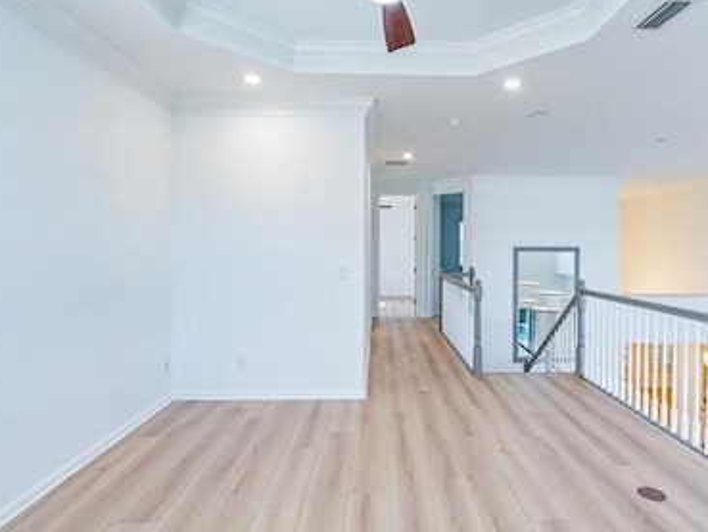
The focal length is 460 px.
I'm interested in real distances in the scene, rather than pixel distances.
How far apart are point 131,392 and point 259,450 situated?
112cm

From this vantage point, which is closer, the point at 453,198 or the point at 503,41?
the point at 503,41

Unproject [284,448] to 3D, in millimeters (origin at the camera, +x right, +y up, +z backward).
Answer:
(-443, -1209, -3148)

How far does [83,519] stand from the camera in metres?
2.42

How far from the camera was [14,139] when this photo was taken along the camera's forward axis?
7.88 feet

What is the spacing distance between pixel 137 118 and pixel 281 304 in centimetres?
185

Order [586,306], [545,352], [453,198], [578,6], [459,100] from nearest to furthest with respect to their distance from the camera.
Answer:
[578,6] → [459,100] → [586,306] → [545,352] → [453,198]

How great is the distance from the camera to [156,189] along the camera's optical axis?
12.6ft

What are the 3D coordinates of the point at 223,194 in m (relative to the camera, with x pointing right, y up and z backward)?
(-1.13, 0.64, -4.11)

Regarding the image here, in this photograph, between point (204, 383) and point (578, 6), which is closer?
point (578, 6)

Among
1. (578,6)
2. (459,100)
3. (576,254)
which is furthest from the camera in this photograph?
(576,254)

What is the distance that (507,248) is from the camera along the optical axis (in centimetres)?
762

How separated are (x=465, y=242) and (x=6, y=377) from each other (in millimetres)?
6781

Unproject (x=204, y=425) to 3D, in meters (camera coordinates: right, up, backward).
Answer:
(-1.11, -1.19, -3.59)

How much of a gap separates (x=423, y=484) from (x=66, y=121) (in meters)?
2.93

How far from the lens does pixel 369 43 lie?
328 centimetres

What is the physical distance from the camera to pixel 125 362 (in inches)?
136

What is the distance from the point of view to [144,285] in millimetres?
3691

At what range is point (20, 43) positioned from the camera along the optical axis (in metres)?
2.41

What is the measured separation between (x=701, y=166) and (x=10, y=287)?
26.2 feet

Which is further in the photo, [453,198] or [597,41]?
[453,198]

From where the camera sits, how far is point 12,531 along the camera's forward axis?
235cm

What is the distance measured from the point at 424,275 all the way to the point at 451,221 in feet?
4.53
